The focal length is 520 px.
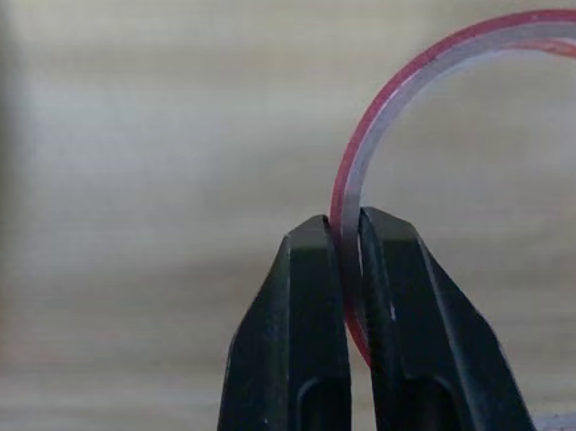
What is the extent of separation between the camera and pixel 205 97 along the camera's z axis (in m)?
0.133

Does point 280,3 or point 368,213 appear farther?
point 280,3

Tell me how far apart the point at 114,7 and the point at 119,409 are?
0.102m

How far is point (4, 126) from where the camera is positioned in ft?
0.427

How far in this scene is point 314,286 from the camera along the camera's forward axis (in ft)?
0.241

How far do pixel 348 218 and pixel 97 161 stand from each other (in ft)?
0.239

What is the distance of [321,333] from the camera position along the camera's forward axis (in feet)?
0.220

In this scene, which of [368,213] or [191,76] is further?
[191,76]

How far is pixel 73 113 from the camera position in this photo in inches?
5.22

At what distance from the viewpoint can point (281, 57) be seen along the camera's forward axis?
132 millimetres

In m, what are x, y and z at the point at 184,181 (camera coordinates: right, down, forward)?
(-0.026, -0.009, 0.133)

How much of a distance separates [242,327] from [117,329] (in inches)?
2.79

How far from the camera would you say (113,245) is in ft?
0.430

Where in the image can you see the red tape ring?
(544, 239)

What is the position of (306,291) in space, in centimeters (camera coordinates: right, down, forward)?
(0.3, 1.0, 7.3)

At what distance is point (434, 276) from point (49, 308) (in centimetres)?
9.8

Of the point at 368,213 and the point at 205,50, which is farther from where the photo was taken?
the point at 205,50

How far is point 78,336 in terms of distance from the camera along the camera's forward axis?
0.427 ft
